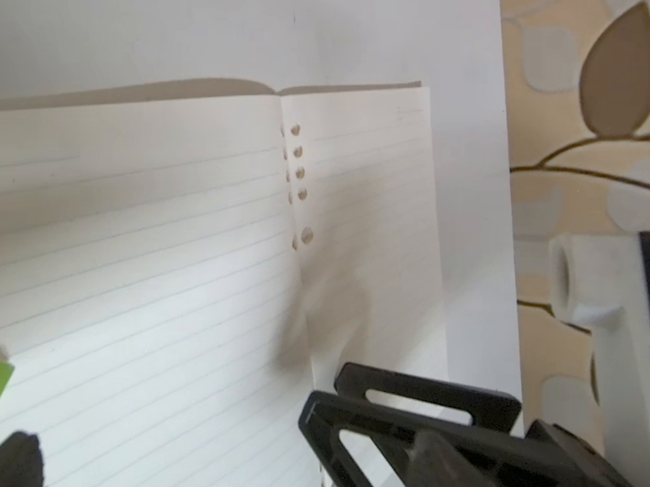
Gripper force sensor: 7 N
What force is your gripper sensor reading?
7 N
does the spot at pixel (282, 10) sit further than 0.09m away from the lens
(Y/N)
Y
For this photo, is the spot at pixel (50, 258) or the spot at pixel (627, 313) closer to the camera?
spot at pixel (50, 258)
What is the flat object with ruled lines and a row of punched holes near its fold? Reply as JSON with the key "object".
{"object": "open notebook"}
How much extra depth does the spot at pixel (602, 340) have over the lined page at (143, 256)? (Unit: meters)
0.047
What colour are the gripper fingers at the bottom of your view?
Black
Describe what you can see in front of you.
Ruled paper with no clear writing on it lies open on a plain white surface, with holes along its fold. Dark gripper parts reach in from the bottom, and a bit of something green shows at the left edge. On the right there is a leaf-patterned background and a white object with a round opening.
